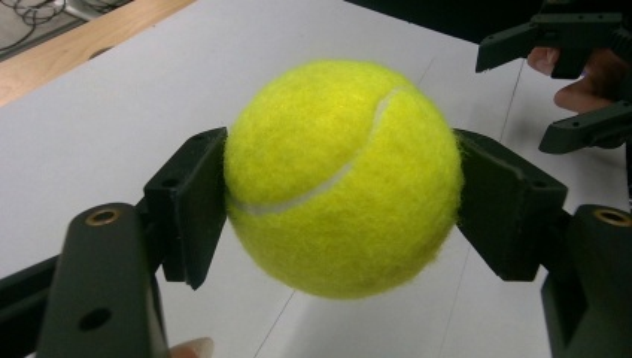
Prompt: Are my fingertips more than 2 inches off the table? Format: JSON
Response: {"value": true}

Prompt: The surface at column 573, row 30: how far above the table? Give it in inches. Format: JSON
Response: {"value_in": 4.2}

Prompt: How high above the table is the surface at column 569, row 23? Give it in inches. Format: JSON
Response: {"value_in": 4.3}

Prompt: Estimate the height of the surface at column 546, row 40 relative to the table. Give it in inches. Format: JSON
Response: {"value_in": 3.8}

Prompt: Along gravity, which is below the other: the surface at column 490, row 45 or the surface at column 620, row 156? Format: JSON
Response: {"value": "surface at column 620, row 156"}

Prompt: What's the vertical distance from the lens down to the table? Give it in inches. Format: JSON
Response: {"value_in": 8.0}

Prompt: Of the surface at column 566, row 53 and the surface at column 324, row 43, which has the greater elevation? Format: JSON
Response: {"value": "surface at column 566, row 53"}

